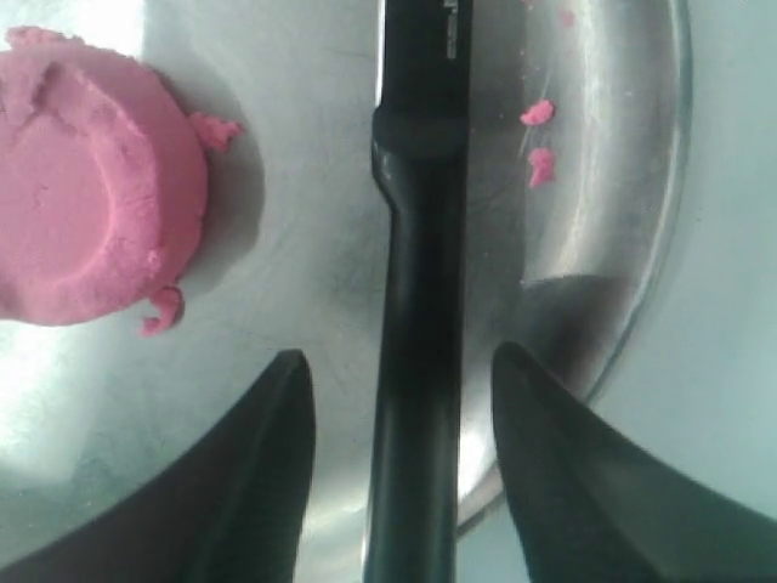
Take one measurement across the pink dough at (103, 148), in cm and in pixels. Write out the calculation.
True span ≈ 5.7 cm
Edges: (103, 50), (103, 315)
Span in pixels = 315 - 50 = 265 px
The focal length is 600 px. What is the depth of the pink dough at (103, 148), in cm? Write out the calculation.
Depth = focal length × true span / span in pixels = 600 × 5.7 / 265 = 12.9 cm
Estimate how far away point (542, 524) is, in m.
0.088
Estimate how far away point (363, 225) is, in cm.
14.7
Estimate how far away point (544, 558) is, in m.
0.087
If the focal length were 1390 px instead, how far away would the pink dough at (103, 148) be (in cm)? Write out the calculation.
Depth = focal length × true span / span in pixels = 1390 × 5.7 / 265 = 29.9 cm
